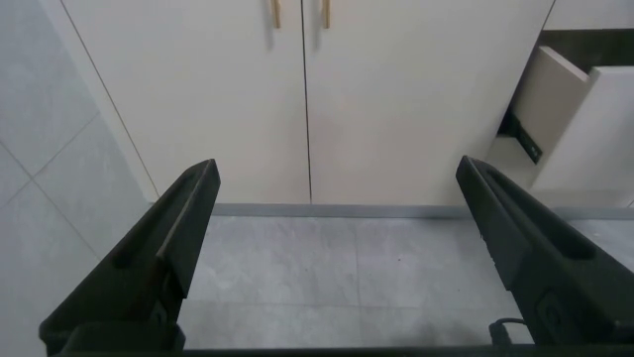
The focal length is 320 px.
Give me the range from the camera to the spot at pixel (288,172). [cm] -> 81.0 cm
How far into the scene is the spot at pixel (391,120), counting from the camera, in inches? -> 27.5 in
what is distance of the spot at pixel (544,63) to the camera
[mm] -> 581 mm
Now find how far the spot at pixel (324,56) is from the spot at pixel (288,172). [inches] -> 12.1 in
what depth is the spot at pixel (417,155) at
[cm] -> 76.2 cm
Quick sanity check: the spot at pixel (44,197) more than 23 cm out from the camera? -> yes
